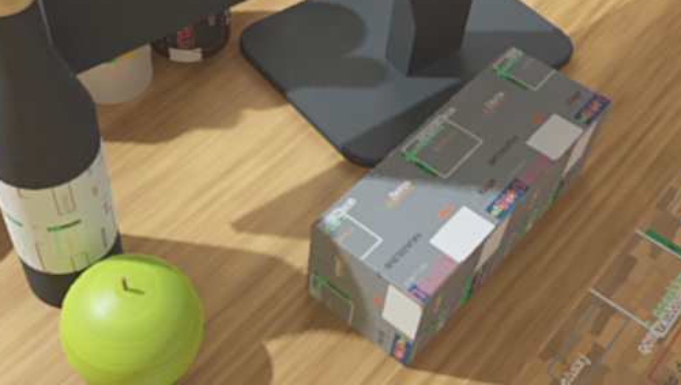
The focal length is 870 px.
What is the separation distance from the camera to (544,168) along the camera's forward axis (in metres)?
0.522

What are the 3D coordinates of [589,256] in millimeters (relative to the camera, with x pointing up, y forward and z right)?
(-41, 571, 158)

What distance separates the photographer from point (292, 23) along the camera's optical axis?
26.57 inches

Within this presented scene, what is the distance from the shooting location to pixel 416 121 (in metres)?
0.619

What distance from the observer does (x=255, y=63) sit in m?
0.647

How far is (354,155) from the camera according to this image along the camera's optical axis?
23.47 inches

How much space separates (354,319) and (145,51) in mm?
247

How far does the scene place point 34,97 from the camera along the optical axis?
1.285ft

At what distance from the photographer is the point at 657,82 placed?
679mm

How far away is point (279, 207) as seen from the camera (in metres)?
0.575

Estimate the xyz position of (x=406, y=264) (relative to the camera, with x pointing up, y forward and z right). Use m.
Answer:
(-0.038, 0.471, 0.035)

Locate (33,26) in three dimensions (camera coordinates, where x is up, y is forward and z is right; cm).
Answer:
(7.3, 37.2, -13.4)

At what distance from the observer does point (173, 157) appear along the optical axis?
0.594 m
